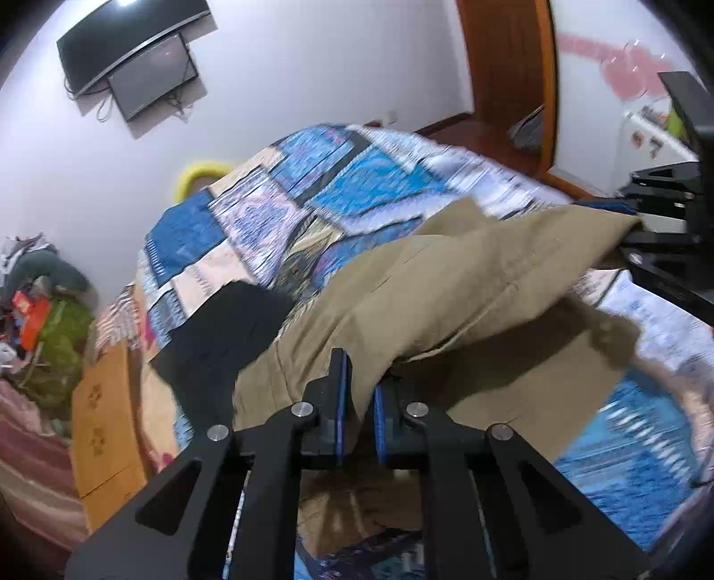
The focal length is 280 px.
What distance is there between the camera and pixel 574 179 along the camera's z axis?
3.351 ft

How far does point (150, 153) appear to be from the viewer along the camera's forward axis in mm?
900

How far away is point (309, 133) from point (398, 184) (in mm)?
339

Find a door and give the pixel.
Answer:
(504, 72)

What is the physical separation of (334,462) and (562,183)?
1626mm

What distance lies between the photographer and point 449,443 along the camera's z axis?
6.4 cm

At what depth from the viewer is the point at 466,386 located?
0.513 ft

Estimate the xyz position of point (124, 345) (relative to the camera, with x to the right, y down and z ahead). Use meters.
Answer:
(-0.581, 0.141, 0.489)

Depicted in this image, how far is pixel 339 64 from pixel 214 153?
864 millimetres

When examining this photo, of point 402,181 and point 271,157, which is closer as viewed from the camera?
point 402,181

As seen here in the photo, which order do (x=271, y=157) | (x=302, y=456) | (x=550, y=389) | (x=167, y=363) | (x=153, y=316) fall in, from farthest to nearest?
1. (x=271, y=157)
2. (x=153, y=316)
3. (x=167, y=363)
4. (x=550, y=389)
5. (x=302, y=456)

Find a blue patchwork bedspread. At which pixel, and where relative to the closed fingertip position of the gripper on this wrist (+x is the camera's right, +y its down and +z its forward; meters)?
(357, 188), offset (-0.001, -0.209, 0.325)

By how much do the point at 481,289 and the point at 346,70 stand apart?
1.69m

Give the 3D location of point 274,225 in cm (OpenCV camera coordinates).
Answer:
(-18.1, -13.7, 56.7)

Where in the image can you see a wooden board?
(106,423)

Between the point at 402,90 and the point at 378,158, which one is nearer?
the point at 378,158

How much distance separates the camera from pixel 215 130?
1.05m

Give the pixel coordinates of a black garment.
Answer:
(222, 330)

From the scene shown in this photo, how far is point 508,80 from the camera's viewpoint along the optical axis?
1361 mm

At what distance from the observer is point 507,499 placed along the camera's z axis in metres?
0.04

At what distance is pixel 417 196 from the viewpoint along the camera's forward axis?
415 mm
